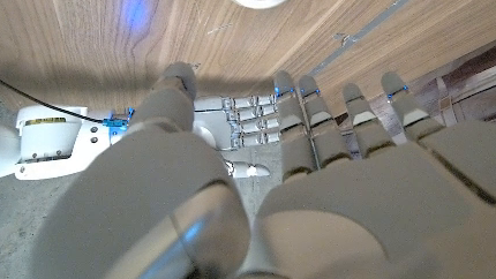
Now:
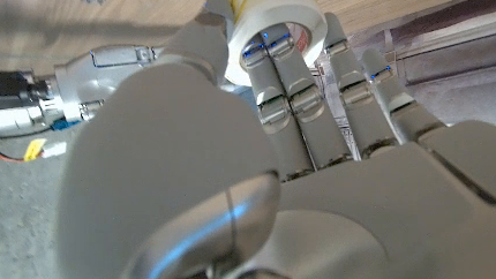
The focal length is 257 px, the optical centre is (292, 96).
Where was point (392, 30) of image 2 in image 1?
[444, 77]
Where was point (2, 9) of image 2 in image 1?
[145, 77]
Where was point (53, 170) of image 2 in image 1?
hidden
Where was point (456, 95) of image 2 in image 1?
out of view
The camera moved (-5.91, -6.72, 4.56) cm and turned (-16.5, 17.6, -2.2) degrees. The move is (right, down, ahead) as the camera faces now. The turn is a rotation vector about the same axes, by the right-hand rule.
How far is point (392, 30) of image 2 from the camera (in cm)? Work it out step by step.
Same point in image 1: (444, 77)
Lens distortion: small, but non-square pixels can throw off triangulation
Depth: about 53.8 cm
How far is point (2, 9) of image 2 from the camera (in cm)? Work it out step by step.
Same point in image 1: (145, 77)
Lens distortion: small, but non-square pixels can throw off triangulation
Depth: about 25.8 cm
